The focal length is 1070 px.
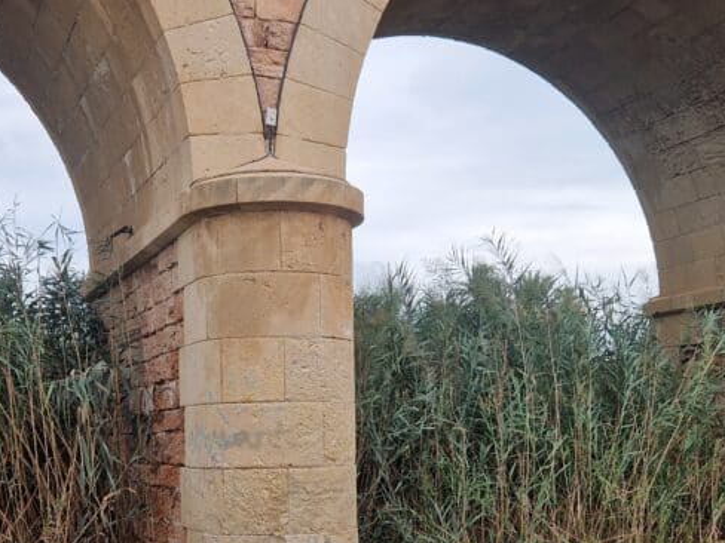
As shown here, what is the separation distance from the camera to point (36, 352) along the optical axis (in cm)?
482

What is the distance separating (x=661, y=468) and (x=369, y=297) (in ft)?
6.01

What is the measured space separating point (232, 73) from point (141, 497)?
2.12 meters

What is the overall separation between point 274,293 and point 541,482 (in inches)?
70.0

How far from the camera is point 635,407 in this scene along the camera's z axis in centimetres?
588

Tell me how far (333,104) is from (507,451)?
1.92 m

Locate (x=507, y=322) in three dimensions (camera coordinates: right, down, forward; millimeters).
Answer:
(801, 290, 5941)

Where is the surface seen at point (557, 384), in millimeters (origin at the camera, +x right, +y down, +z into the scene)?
(1005, 590, 5510)

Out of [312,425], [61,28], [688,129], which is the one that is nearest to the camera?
[312,425]

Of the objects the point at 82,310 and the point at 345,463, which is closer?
the point at 345,463

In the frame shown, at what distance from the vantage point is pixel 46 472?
15.9 ft

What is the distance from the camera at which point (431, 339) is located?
19.4 feet

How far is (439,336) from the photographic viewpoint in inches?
232

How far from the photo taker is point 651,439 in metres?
5.50

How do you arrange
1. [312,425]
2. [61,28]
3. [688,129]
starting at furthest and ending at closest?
[688,129] > [61,28] > [312,425]

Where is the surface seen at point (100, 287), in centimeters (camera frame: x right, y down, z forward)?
(-149, 9, 605)

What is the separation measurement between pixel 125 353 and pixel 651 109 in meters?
4.06

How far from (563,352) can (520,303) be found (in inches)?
14.7

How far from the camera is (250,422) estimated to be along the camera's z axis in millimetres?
4347

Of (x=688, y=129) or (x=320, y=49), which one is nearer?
(x=320, y=49)

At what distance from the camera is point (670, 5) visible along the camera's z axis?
674 centimetres

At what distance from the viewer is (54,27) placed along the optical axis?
18.4 feet

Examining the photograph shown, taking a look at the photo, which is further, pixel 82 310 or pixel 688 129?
pixel 688 129
